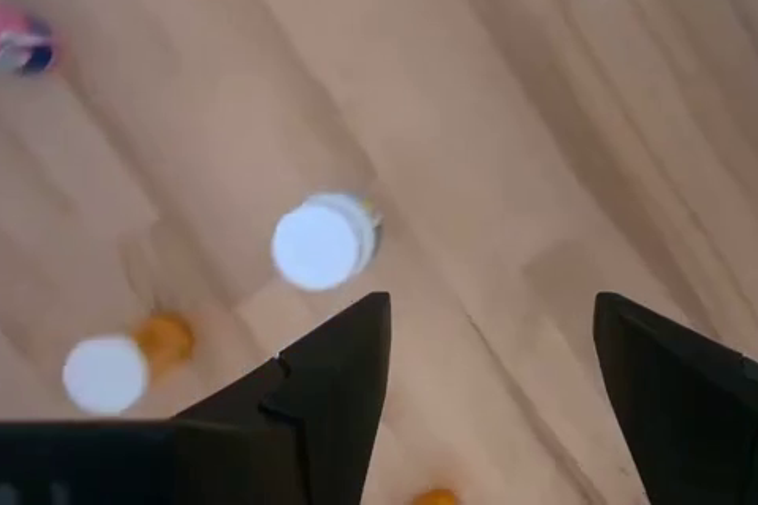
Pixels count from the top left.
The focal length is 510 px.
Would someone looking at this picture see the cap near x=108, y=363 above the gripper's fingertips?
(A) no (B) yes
(A)
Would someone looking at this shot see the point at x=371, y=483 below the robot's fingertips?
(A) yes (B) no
(A)
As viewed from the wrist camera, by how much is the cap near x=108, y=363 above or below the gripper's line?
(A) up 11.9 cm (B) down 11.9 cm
(B)
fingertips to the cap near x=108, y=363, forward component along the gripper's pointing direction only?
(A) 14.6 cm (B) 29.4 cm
(A)
